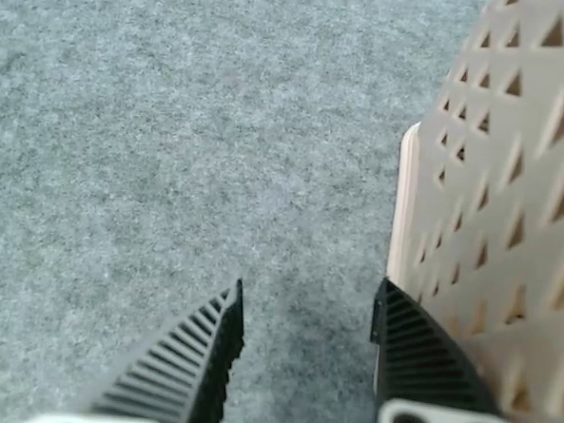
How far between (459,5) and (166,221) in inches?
6.76

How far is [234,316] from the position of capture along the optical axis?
0.379 ft

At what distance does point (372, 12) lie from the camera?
0.678ft

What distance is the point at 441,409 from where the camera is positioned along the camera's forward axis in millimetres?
78

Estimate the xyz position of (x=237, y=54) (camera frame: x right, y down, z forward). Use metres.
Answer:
(-0.020, -0.071, 0.195)

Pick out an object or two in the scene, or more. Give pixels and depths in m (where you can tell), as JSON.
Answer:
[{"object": "basket", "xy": [507, 179]}, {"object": "grey mat", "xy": [118, 131], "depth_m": 0.182}]

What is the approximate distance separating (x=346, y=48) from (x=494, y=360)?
0.15 meters

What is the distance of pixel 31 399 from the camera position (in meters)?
0.15

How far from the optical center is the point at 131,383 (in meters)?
0.09

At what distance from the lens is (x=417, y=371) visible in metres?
0.09

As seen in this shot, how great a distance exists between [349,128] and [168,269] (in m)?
0.10

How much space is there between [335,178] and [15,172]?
13.2 centimetres

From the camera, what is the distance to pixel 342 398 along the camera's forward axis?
0.16 m

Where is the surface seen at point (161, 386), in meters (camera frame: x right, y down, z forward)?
(-0.024, 0.035, 0.085)

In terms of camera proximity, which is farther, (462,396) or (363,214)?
(363,214)

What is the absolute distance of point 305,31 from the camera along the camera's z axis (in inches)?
7.93
